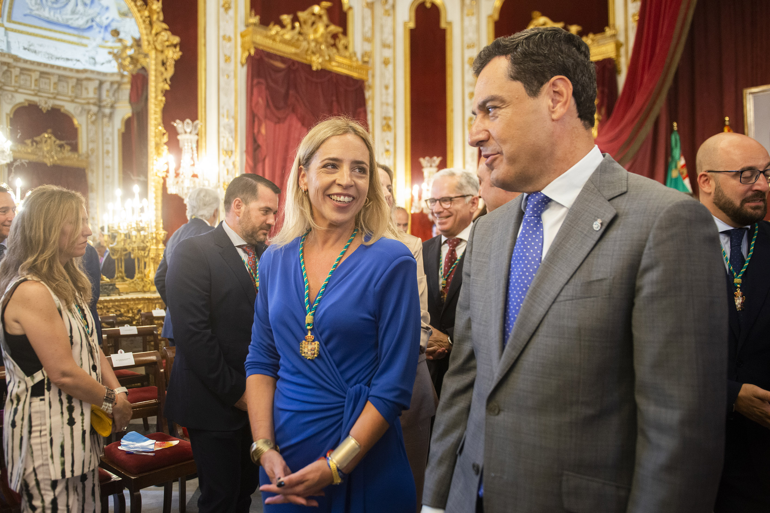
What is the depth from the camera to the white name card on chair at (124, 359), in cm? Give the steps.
Opposite edges: (111, 358), (133, 358)
Physical size across the view ≈ 12.4 cm
Size in the image = 133 - 111 = 22 px
Focal length ≈ 520 px
Depth = focal length * physical size / size in the image = 520 * 12.4 / 22 = 293.1 cm
